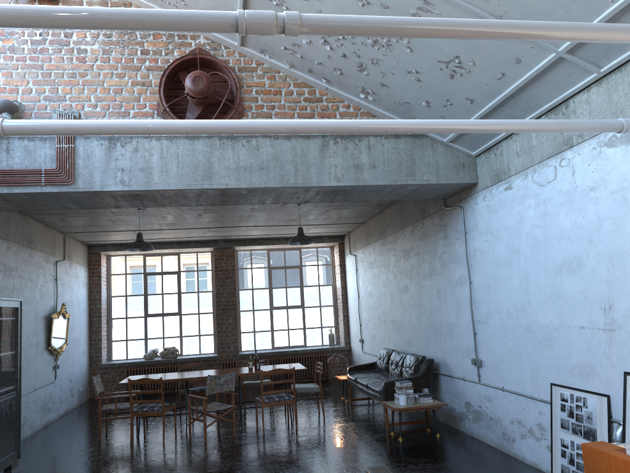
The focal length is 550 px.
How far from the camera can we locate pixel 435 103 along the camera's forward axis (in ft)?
20.9

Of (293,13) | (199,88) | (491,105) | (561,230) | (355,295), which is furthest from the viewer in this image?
(355,295)

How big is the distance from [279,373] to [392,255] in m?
3.59

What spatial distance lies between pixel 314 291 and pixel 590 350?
1108 cm

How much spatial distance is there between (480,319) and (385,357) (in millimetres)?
3448

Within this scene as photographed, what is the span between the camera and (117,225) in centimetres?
1151

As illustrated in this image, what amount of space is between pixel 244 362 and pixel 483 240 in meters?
5.97

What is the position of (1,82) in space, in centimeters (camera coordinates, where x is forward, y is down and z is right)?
(651, -183, -374)

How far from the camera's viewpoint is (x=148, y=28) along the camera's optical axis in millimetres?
2215

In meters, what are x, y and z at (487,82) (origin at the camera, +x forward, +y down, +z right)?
(5.59, -1.57, 1.77)

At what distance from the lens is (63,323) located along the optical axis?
37.6ft

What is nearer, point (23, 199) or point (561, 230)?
point (561, 230)

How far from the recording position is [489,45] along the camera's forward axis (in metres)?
5.03

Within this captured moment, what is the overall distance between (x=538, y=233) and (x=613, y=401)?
6.04 feet

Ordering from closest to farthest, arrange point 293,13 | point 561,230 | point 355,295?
point 293,13 < point 561,230 < point 355,295

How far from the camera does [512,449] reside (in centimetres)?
660

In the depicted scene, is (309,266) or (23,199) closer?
(23,199)

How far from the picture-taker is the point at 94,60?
672cm

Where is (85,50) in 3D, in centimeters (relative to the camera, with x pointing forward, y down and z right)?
(672, -229, -282)

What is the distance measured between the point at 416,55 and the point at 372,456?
4.86 meters

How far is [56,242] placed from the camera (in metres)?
11.5

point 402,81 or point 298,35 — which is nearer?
point 298,35

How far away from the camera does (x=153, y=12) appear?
220cm
